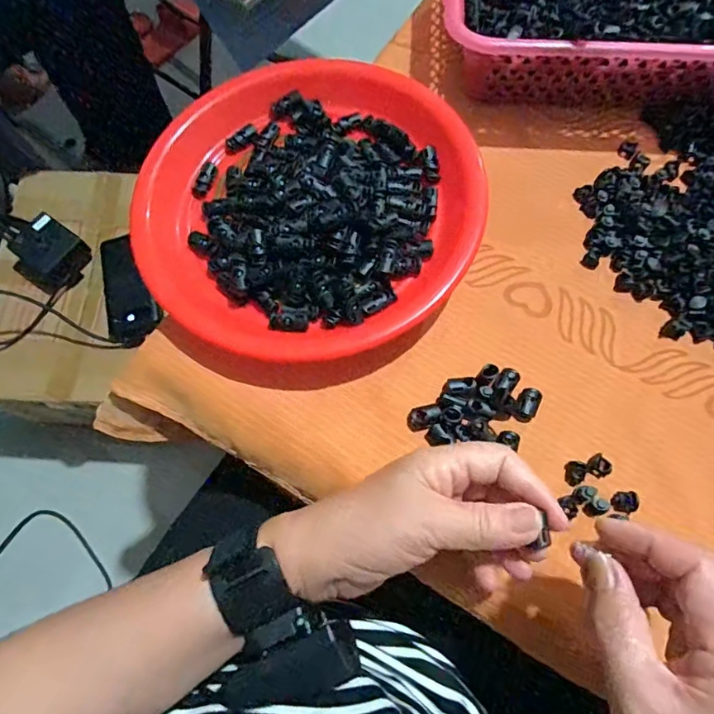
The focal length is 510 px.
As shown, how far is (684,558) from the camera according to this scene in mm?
224

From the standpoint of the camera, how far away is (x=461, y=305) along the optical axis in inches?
15.17

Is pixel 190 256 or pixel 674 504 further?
pixel 190 256

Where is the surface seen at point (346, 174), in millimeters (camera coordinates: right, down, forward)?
(-8, -134, 370)

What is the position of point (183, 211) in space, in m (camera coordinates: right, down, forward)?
(-0.138, -0.115, 0.401)

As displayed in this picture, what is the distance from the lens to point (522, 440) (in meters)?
0.35

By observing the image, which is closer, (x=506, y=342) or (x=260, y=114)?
(x=506, y=342)

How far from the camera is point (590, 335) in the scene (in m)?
0.38

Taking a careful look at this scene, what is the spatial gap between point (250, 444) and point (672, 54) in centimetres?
42.9

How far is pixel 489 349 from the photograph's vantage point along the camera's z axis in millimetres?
377

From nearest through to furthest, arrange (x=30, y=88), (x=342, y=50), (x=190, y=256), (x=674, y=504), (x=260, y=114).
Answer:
(x=674, y=504), (x=190, y=256), (x=260, y=114), (x=342, y=50), (x=30, y=88)

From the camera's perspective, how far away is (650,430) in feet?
1.16

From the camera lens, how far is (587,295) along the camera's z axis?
0.39m

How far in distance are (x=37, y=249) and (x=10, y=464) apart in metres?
0.38

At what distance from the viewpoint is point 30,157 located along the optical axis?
3.313 feet

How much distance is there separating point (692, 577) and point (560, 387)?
0.16 meters

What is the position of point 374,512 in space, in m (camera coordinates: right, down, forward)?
(0.009, 0.081, 0.262)

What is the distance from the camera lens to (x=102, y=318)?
2.392 feet

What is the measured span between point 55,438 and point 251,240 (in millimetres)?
680

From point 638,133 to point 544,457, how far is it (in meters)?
0.30

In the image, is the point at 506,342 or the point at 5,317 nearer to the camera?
the point at 506,342

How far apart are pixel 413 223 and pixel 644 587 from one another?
0.26 meters

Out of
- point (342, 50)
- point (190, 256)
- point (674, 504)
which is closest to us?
point (674, 504)
